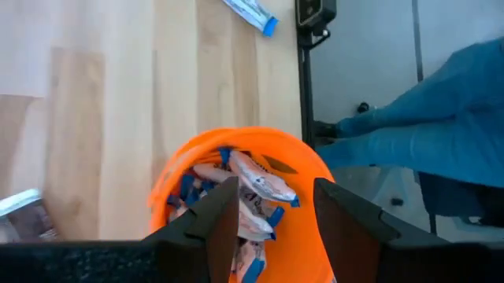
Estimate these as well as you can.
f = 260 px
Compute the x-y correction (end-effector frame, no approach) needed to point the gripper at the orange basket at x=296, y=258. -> Right by 0.027 meters / down by 0.117 meters.
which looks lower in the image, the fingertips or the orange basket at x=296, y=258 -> The orange basket at x=296, y=258.
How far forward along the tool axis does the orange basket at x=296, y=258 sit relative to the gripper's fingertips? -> 0.081 meters.
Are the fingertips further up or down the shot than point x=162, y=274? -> Up.
